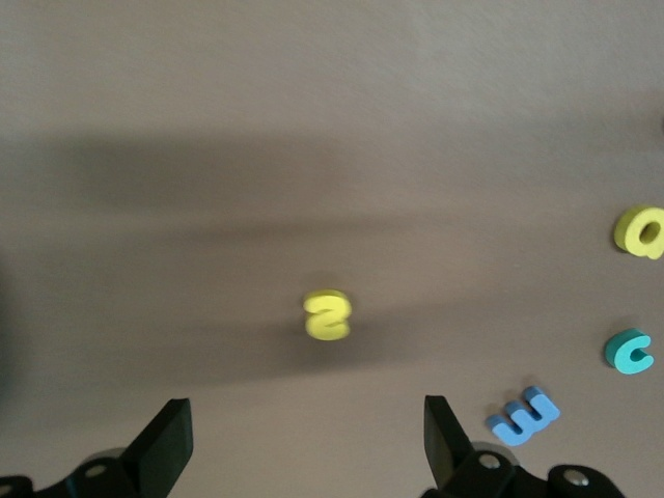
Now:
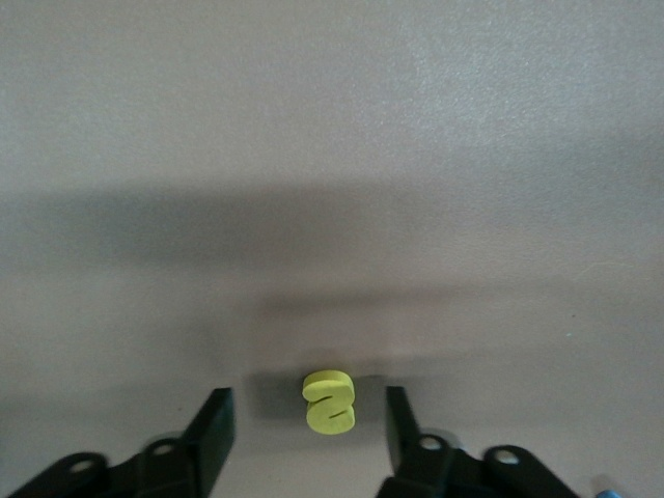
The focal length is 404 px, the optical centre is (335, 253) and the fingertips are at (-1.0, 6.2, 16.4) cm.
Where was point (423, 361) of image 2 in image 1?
[406, 284]
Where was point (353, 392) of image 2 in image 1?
[348, 306]
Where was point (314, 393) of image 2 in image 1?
[313, 306]
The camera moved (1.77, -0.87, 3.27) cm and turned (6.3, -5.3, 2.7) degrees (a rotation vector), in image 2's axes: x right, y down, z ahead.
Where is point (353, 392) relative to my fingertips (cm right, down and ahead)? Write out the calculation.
Same point in image 1: (348, 306)
Lens distortion: small
Without the rotation = (348, 306) rotated by (-6.3, 5.3, -2.7) degrees = (390, 351)
Disparity in y = 351 - 392 = -41 px
Pixels from centre = 351 - 253 = 98 px
Depth = (focal length × move down - pixels from centre × move ahead) / disparity = (404 × (-0.87) - 98 × 3.27) / (-41) = (-351.48 - 320.46) / (-41) = -671.94 / (-41) = 16.4 cm
Right of the camera = (x - centre x) × depth / focal length = (353 - 335) × 16.4 / 404 = 0.7 cm
Down from the camera = (y - centre y) × depth / focal length = (392 - 253) × 16.4 / 404 = 5.6 cm
Offset = (right, down, depth) - fingertips = (0.7, 5.6, 16.4) - (-1.0, 6.2, 16.4) = (1.7, -0.6, 0.0) cm
Between the fingers? yes
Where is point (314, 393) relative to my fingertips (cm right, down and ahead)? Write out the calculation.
Same point in image 1: (313, 306)
Lens distortion: small
Without the rotation = (313, 306) rotated by (-6.3, 5.3, -2.7) degrees = (354, 352)
Disparity in y = 352 - 393 = -41 px
Pixels from centre = 352 - 253 = 99 px
Depth = (focal length × move down - pixels from centre × move ahead) / disparity = (404 × (-0.87) - 99 × 3.27) / (-41) = (-351.48 - 323.73) / (-41) = -675.21 / (-41) = 16.5 cm
Right of the camera = (x - centre x) × depth / focal length = (314 - 335) × 16.5 / 404 = -0.9 cm
Down from the camera = (y - centre y) × depth / focal length = (393 - 253) × 16.5 / 404 = 5.7 cm
Offset = (right, down, depth) - fingertips = (-0.9, 5.7, 16.5) - (-1.0, 6.2, 16.4) = (0.1, -0.5, 0.1) cm
Between the fingers? yes
